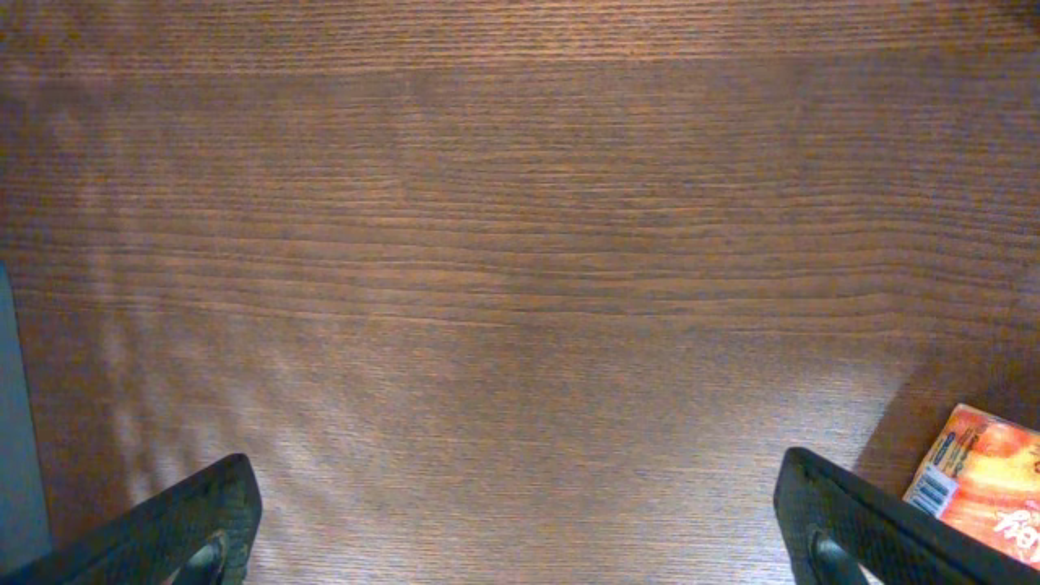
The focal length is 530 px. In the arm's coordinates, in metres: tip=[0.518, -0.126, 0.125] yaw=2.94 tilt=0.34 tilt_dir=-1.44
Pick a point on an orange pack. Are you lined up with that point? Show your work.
Orange pack: pixel (977, 478)
Going straight down, the gripper lands at: (554, 333)
Offset right in the picture: about 0.156 m
Offset up in the picture: about -0.044 m
Picture right, in the arm's axes = (cos(yaw), sin(yaw)) = (cos(2.94), sin(2.94)) = (-0.980, 0.200)
Picture up, in the arm's axes = (-sin(yaw), cos(yaw)) = (-0.200, -0.980)
Move = offset right * picture right + offset up * picture up = 0.156 * (-0.980, 0.200) + (-0.044) * (-0.200, -0.980) = (-0.144, 0.074) m
Goal = tip + move = (0.518, -0.126) + (-0.144, 0.074) = (0.374, -0.052) m
Distance to move = sqrt((-0.144)^2 + 0.074^2) = 0.162 m
Lined up (within 0.02 m)? 0.162 >= 0.02, so no
